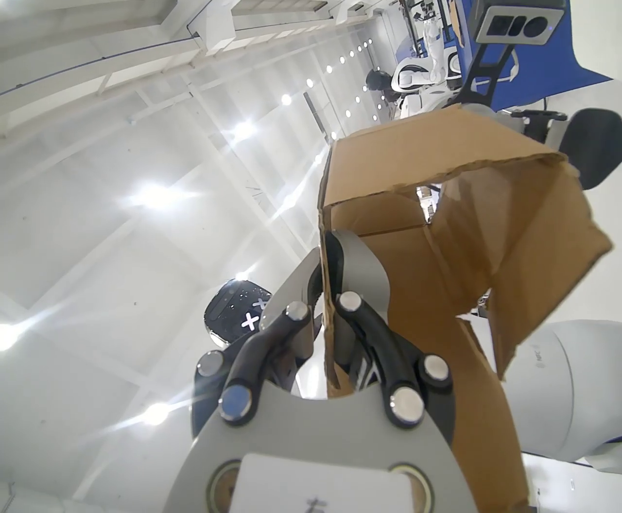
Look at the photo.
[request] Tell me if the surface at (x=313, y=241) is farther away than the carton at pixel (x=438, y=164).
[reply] yes
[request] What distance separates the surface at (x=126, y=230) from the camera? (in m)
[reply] Approximately 3.02 m.
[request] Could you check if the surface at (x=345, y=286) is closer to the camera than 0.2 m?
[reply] yes
